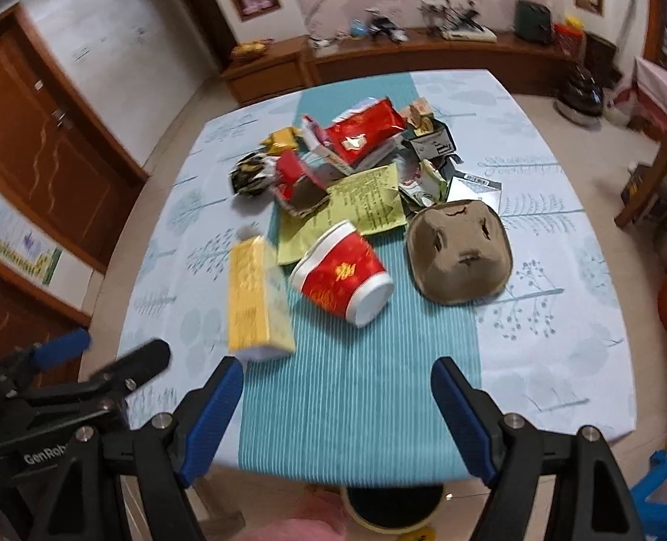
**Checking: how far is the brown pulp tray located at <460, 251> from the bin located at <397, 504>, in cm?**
73.9 cm

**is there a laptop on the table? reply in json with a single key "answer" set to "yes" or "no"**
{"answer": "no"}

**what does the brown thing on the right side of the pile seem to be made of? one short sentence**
it looks like it's made of molded paper pulp.

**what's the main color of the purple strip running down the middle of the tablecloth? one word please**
teal

